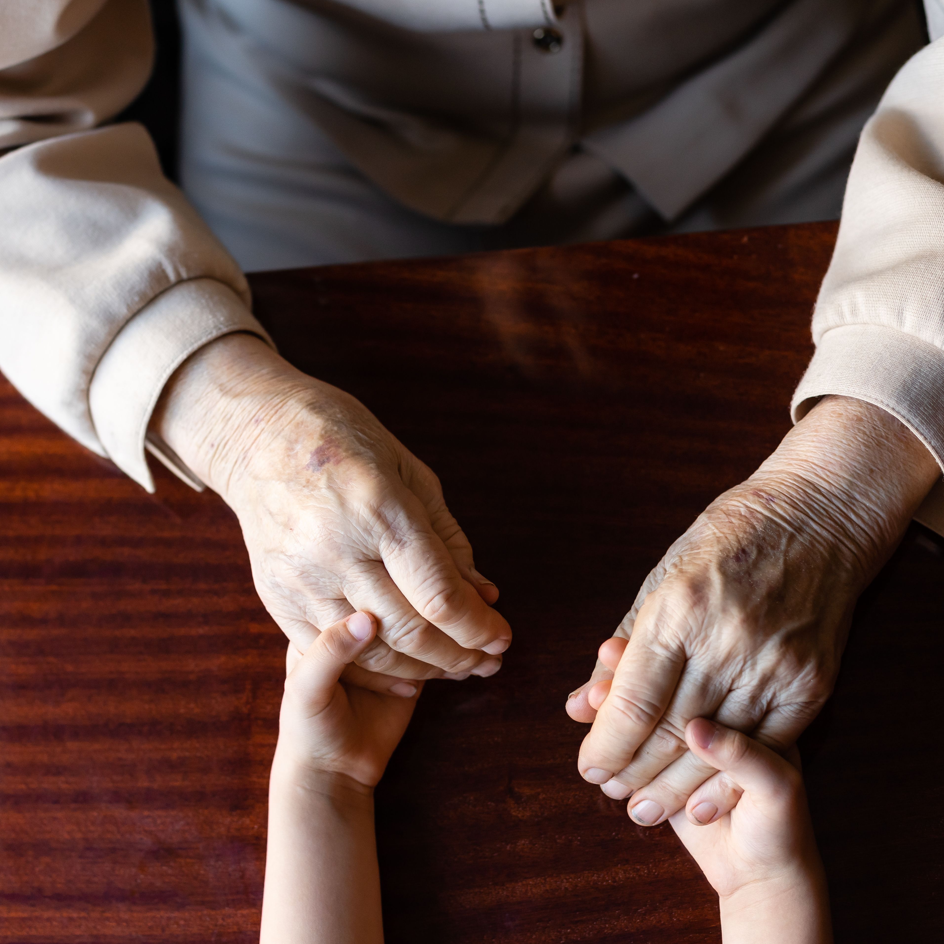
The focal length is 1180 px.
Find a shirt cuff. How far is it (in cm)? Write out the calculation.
Position in the image: (155, 367)
Edge pixels: (109, 457), (210, 279)
Span in the image = √((210 − 109)² + (457 − 279)²) = 205 px
Physical span ≈ 9.5 cm
Depth = focal length × physical span ÷ span in the image = 1180 × 9.5 ÷ 205 = 54.7 cm
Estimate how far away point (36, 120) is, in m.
0.620
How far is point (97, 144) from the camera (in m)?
0.608
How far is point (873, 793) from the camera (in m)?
0.485
